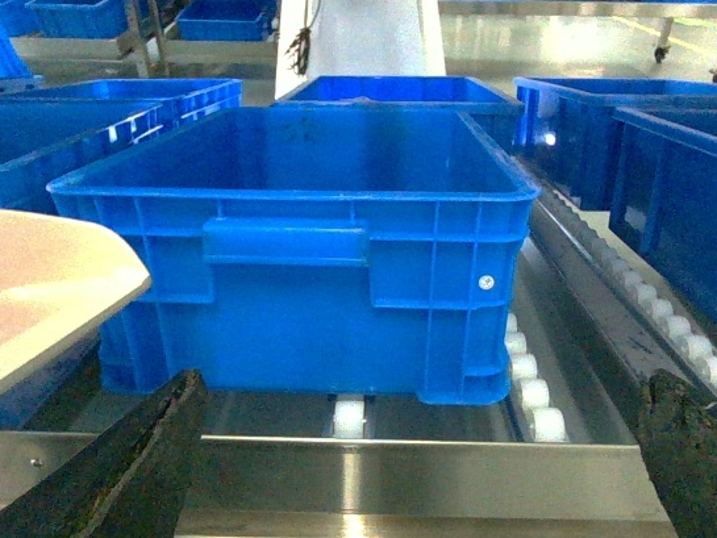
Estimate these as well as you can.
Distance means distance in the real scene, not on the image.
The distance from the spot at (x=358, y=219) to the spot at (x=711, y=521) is 26 cm.
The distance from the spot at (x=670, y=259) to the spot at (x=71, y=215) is 60 cm.
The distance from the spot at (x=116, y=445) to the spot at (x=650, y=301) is 60 cm.
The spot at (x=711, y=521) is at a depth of 8 cm.
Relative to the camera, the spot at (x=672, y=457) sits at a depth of 9 cm.
